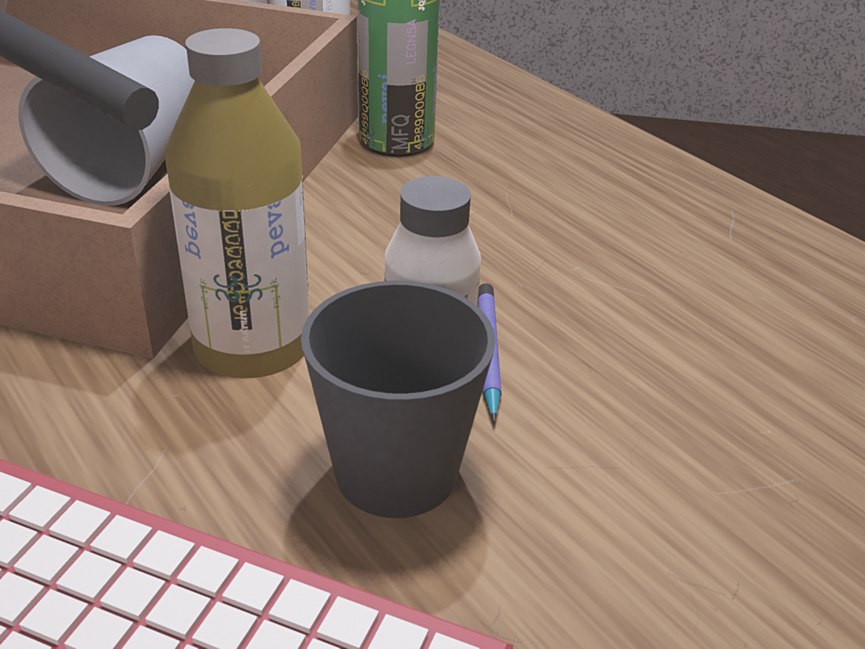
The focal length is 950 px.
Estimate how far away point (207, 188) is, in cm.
40.0
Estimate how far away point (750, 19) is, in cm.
273.9
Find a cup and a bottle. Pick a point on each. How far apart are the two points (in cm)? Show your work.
Cup: pixel (397, 355), depth ~ 41.3 cm
Bottle: pixel (238, 212), depth ~ 40.6 cm
Gap in the image plane ~ 9.2 cm
Depth gap = 41.3 - 40.6 = 0.7 cm
Straight-line distance = sqrt(gap in the image plane**2 + depth gap**2) = sqrt(9.2**2 + 0.7**2) = 9.2 cm
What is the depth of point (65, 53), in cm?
47.3
